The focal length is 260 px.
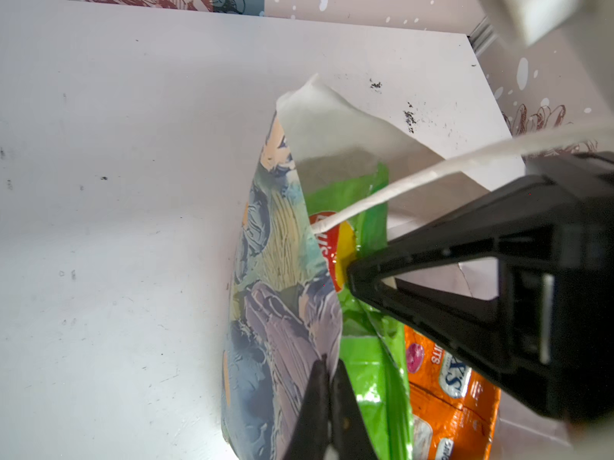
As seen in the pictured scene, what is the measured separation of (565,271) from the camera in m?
0.06

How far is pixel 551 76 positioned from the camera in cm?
52.6

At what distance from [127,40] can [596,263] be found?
53.3 centimetres

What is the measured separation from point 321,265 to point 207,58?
440mm

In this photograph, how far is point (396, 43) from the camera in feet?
1.78

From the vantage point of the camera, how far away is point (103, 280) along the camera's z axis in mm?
308

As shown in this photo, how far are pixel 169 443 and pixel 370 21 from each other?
0.74m

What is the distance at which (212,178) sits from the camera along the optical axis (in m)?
0.37

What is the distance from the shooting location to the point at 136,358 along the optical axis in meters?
0.30

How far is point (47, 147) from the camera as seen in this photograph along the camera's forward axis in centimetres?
32.7

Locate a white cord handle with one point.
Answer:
(437, 171)

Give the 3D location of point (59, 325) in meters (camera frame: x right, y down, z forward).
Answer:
(-0.253, 0.093, 0.289)

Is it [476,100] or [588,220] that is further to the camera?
[476,100]

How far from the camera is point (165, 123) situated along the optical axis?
0.37 meters

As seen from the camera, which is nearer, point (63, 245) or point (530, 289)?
point (530, 289)

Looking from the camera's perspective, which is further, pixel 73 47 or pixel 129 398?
pixel 73 47

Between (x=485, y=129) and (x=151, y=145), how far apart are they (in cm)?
64.9

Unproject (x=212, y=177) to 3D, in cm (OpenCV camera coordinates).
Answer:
(-12.9, -6.8, 36.8)

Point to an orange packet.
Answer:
(449, 398)
